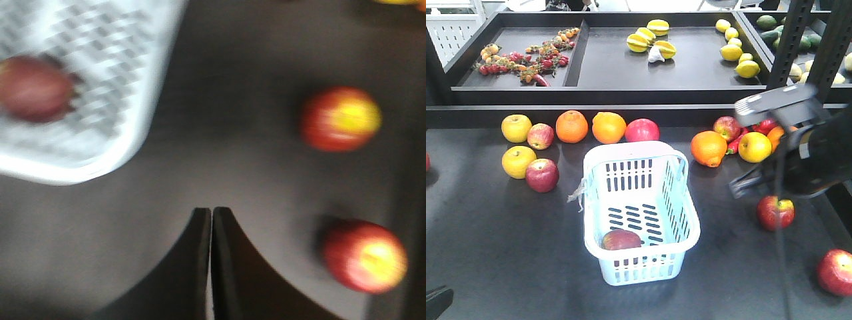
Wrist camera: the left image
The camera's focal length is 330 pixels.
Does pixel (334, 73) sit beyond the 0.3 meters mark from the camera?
yes
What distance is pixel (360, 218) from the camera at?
approximately 0.432 meters
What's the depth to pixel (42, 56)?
approximately 0.405 meters
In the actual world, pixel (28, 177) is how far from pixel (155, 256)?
approximately 0.174 meters
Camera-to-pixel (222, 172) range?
approximately 0.420 meters
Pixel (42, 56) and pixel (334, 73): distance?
approximately 0.381 meters
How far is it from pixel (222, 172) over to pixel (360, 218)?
approximately 0.188 meters
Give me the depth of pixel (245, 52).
approximately 0.450 meters
